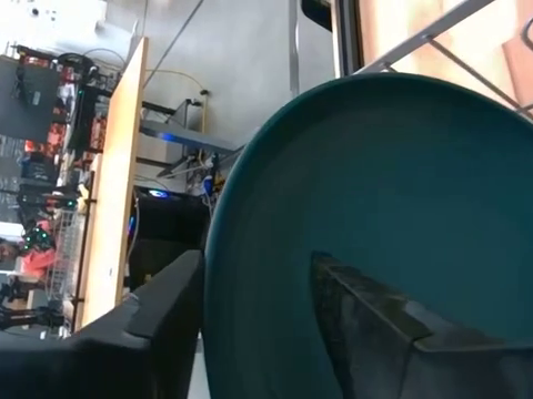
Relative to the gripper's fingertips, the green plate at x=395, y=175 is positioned 0.055 m to the right, 0.018 m up and 0.036 m forward.
